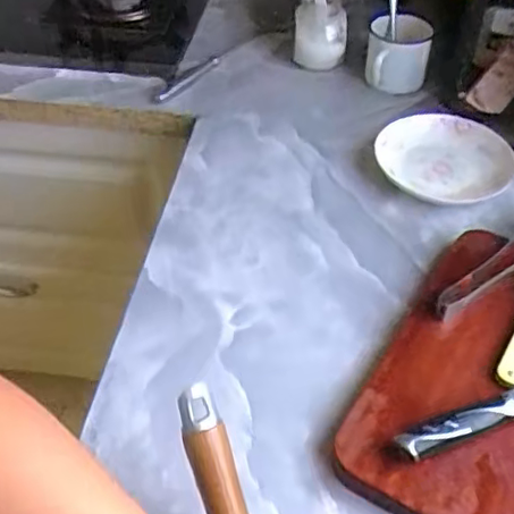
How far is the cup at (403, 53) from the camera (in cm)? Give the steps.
Edge pixels: (399, 12), (399, 95)
Physical size ≈ 12.3 cm
Apparent size = 95 - 12 = 83 px
Focal length ≈ 670 px
Depth = focal length · physical size / apparent size = 670 · 12.3 / 83 = 99.3 cm
